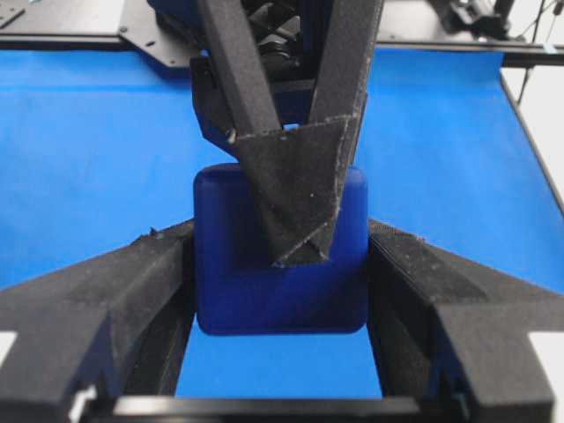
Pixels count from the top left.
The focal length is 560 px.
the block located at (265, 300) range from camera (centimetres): 14.6
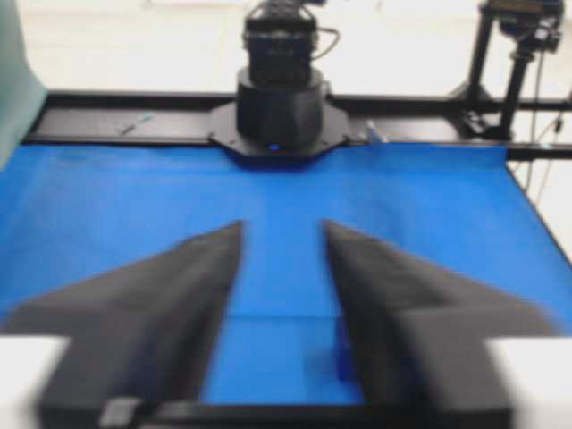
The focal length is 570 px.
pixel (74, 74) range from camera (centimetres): 242.6
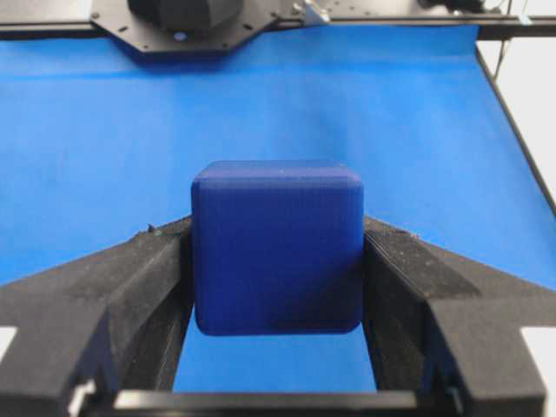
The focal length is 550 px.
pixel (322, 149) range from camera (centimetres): 50.5
